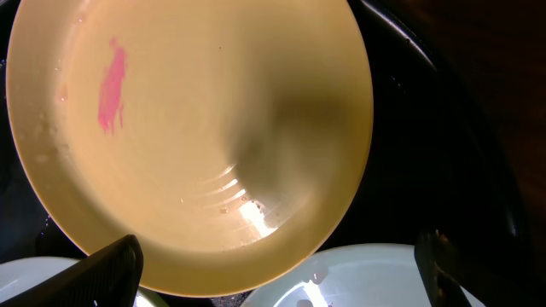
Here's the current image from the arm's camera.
> Need to align with the yellow plate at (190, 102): what's my horizontal and vertical correction? Report lengths in cm. Count right and down as positive.
[-4.3, -3.4]
> With 4.4 cm more along my pointing direction, would I still be short of the yellow plate? (yes/no)
yes
